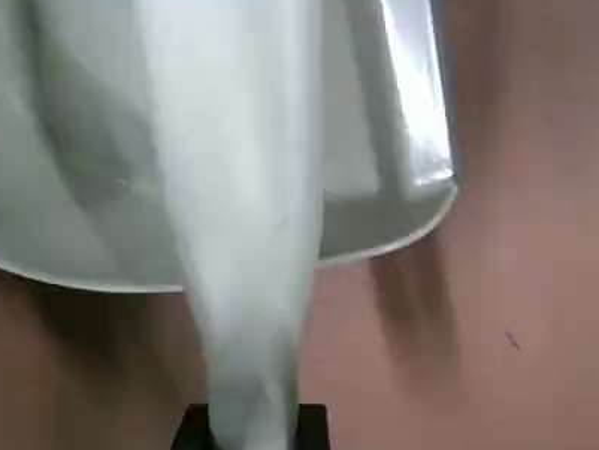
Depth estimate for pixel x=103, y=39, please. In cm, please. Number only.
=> 19.7
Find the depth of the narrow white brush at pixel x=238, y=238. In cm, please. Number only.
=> 12.0
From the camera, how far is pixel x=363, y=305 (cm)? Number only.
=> 23.9
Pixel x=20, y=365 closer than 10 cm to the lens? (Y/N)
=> N.
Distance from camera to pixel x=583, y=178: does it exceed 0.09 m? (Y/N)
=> Y.
